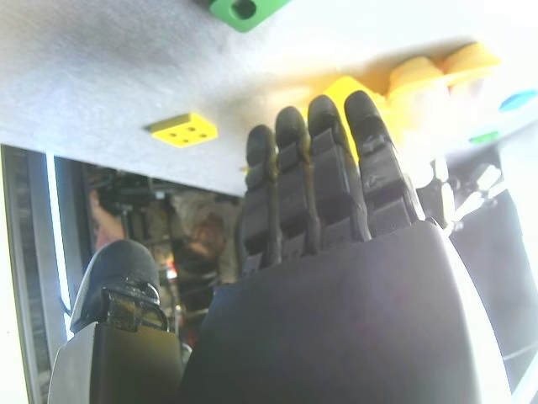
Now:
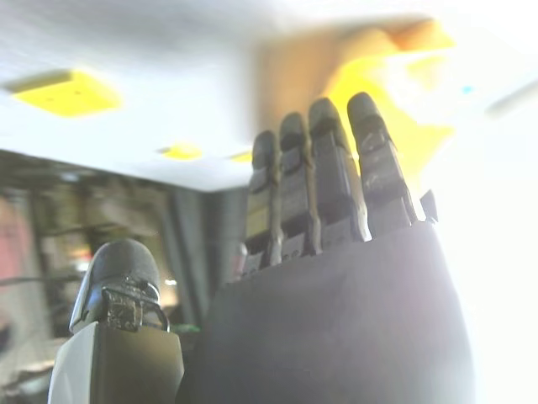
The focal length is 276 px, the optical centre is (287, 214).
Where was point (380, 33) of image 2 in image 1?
[425, 60]
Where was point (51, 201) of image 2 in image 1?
[147, 216]
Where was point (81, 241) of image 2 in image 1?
[167, 250]
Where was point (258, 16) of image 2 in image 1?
[323, 63]
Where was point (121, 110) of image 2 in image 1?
[217, 139]
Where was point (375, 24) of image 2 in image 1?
[422, 53]
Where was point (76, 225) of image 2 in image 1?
[164, 237]
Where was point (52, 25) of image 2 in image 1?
[184, 87]
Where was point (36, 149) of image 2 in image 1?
[154, 171]
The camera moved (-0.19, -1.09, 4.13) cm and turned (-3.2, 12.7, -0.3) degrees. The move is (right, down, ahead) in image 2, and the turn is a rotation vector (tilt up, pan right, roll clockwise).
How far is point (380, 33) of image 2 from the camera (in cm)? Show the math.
In image 1: (425, 60)
Lens distortion: small
Without the rotation = (425, 60) rotated by (3.2, -12.7, 0.3) degrees = (359, 53)
Parallax in x = 359 - 380 = -21 px
Pixels from centre = 359 - 287 = 72 px
Depth = (focal length * move right - pixels from centre * move ahead) / parallax = (276 * (-0.19) - 72 * 4.13) / (-21) = (-52.44 - 297.36) / (-21) = -349.8 / (-21) = 16.7 cm
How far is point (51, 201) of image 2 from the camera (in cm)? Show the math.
In image 1: (147, 216)
Lens distortion: small
Without the rotation = (147, 216) rotated by (3.2, -12.7, 0.3) degrees = (58, 199)
Parallax in x = 58 - 51 = 7 px, too small to triangulate
Depth ~ 125.0 cm
